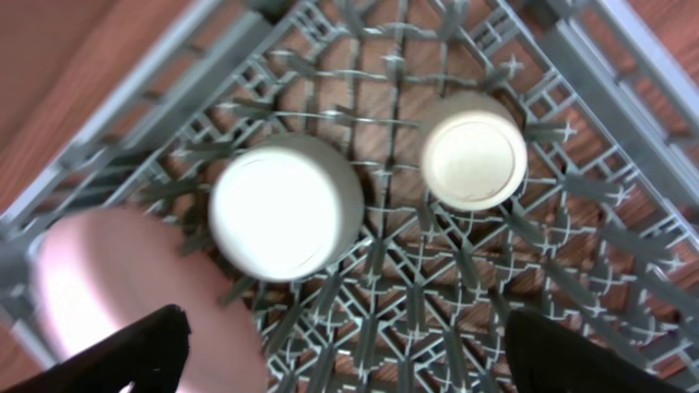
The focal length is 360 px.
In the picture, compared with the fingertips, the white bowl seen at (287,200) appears higher.
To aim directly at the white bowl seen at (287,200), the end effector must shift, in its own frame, down.
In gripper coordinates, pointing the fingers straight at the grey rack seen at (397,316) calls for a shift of 5 cm to the right and 17 cm down.
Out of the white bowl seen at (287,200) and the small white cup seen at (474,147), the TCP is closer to the small white cup.
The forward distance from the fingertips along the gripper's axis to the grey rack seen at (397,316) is 18 cm.
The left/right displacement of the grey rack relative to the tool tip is 5 cm to the right.
